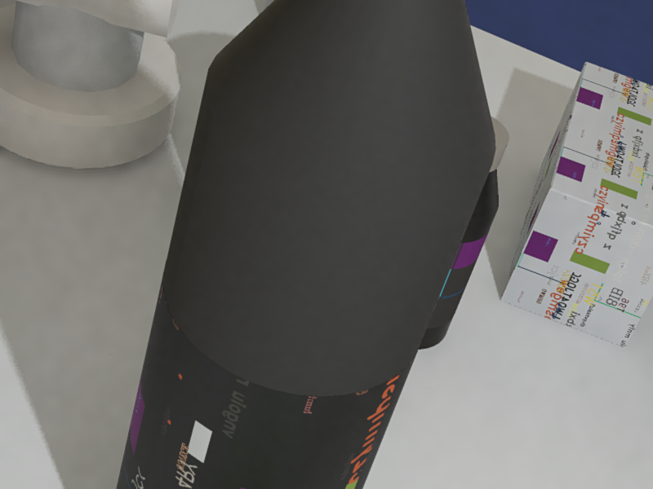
### distance camera the box at 592,213
No need to be exact.
Somewhere near 68 cm.

### What depth does the camera see the spot at 292,3 at? No need to be exact.
About 38 cm.

### Tell me the distance between the spot at 292,3 and the box at 592,213. No need to be exact.
approx 33 cm

### Along the viewing direction, how far away is the spot at 580,236? No need to be exact.
Looks like 69 cm.

### Looking at this photo, what's the depth of the spot at 290,238? No need to be exact.
39 cm from the camera.

### Tell me if the spot at 345,482 is nearer to the camera than 30 cm.
No.

### Measure the straight-line distance from the spot at 268,184 to the spot at 155,54. No need to be exact.
roughly 39 cm

